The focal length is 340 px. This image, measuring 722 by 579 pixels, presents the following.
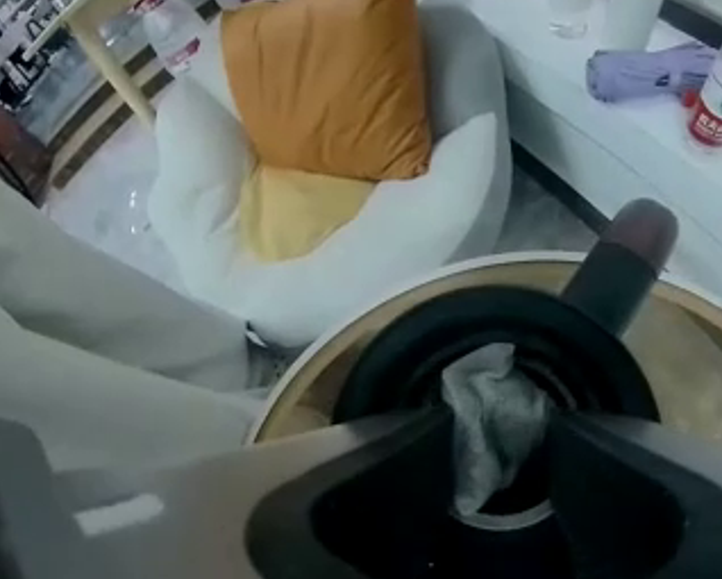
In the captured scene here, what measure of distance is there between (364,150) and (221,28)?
0.45 m

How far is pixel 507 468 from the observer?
0.326 feet

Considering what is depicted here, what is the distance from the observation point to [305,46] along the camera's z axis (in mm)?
527

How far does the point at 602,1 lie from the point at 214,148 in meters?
0.95

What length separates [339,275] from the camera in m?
0.65

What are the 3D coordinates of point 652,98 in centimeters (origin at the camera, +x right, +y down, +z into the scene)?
(40.0, -27.8, 32.2)

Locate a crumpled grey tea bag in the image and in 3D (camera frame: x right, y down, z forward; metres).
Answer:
(493, 416), at (0.038, 0.040, 0.099)

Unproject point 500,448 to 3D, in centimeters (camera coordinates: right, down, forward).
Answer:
(4.0, 5.2, 9.9)

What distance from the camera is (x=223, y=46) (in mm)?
659

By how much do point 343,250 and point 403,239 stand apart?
13.2 centimetres

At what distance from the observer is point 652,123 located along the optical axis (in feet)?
1.05

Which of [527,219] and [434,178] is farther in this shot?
[527,219]

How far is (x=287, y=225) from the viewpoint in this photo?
0.78m

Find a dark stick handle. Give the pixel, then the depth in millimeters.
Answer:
[623,259], 89 millimeters

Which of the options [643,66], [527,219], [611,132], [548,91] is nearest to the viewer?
[643,66]

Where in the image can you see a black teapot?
[384, 355]

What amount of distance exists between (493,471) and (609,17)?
1.921 feet

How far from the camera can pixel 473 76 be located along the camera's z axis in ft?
1.56

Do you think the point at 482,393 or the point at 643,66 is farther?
the point at 643,66

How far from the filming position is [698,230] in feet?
1.12
